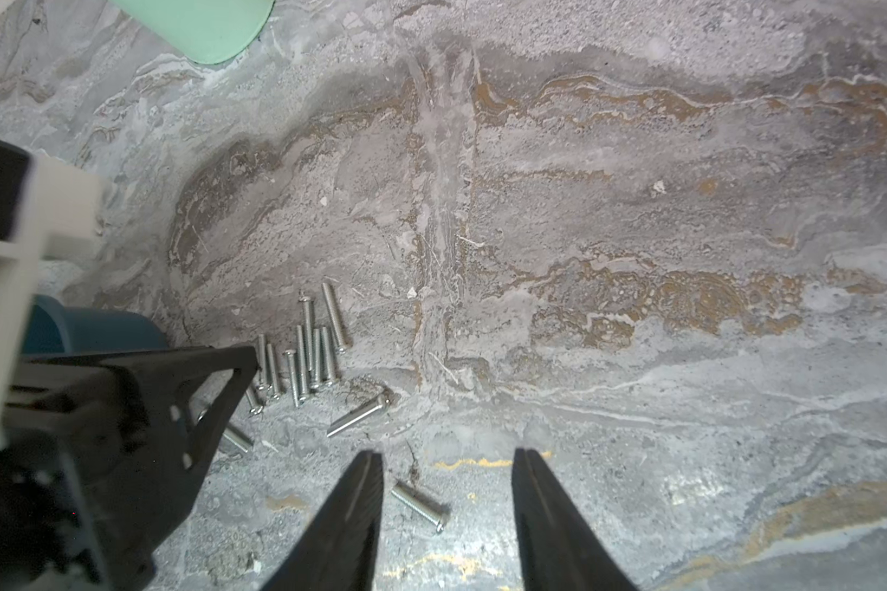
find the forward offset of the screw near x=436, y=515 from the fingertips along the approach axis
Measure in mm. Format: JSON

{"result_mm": 57}

